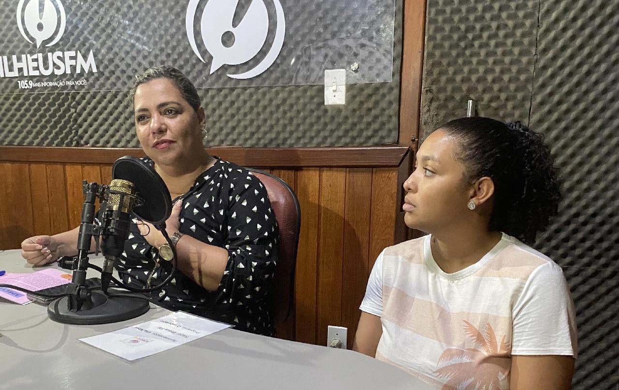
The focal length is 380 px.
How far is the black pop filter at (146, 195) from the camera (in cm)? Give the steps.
Opposite edges: (123, 156), (163, 223)
Physical span across the view ≈ 18.8 cm
Span in the image = √((163 − 123)² + (223 − 156)²) = 78 px
Distance = focal length × physical span / span in the image = 380 × 18.8 / 78 = 91.6 cm
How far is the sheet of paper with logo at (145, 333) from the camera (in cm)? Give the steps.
Opposite edges: (79, 340), (230, 325)
Physical span across the view ≈ 32.5 cm
Span in the image = √((230 − 79)² + (340 − 325)²) = 152 px
Distance = focal length × physical span / span in the image = 380 × 32.5 / 152 = 81.2 cm
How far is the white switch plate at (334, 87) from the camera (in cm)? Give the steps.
Opposite edges: (334, 69), (334, 105)
Physical span across the view ≈ 15.6 cm
Span in the image = 105 − 69 = 36 px
Distance = focal length × physical span / span in the image = 380 × 15.6 / 36 = 164.7 cm
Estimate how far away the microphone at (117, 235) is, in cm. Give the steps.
Opposite edges: (124, 180), (103, 290)
Physical span across the view ≈ 26.5 cm
Span in the image = √((124 − 103)² + (290 − 180)²) = 112 px
Distance = focal length × physical span / span in the image = 380 × 26.5 / 112 = 89.9 cm
